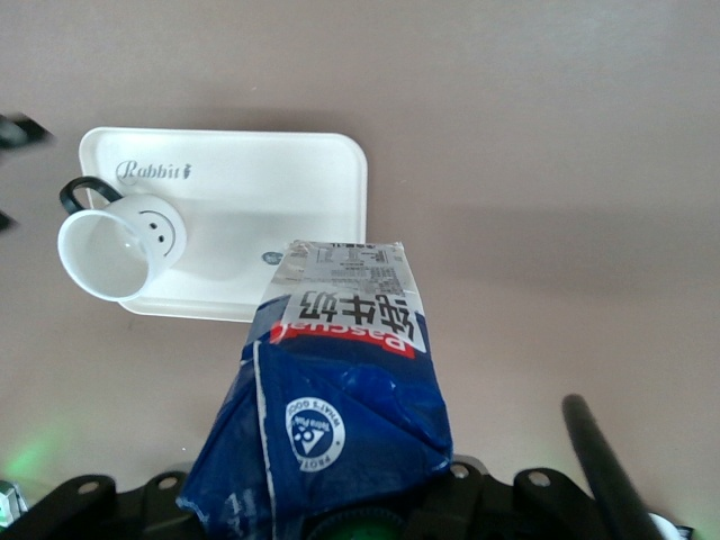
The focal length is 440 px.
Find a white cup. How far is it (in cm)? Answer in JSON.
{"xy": [116, 248], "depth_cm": 48.0}
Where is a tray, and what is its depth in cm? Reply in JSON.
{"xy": [251, 191], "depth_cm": 46.1}
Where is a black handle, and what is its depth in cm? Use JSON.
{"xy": [93, 182], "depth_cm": 44.7}
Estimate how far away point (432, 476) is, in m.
0.101
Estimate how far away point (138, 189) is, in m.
0.471
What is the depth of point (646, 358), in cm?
49.9
